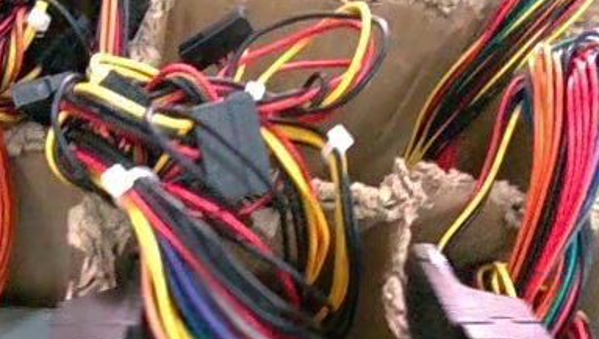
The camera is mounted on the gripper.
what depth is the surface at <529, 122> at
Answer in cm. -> Around 22.2 centimeters.
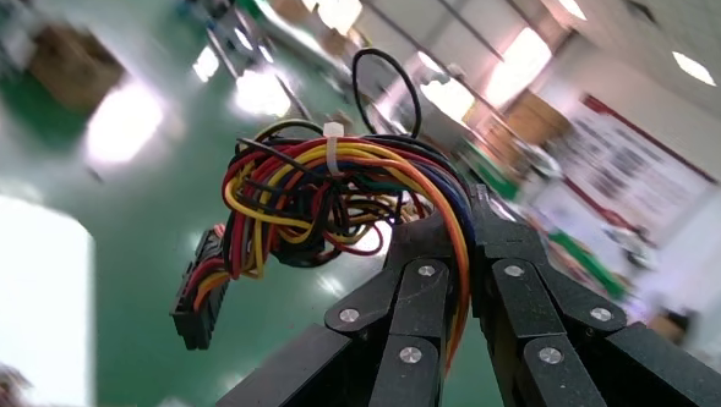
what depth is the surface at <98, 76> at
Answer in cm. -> Around 251.0 centimeters.
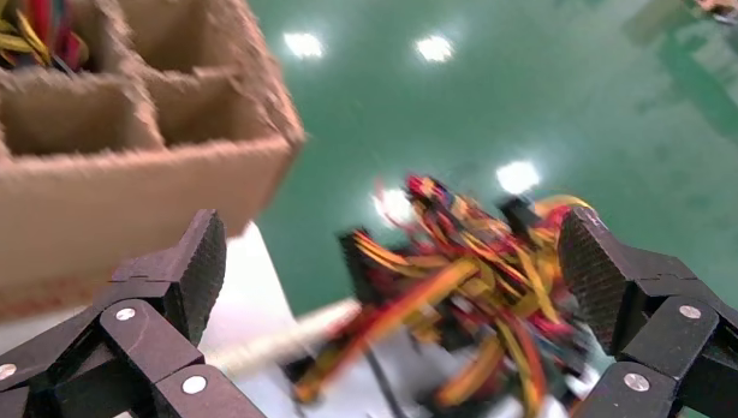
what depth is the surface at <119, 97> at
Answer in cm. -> Around 37.5 centimeters.
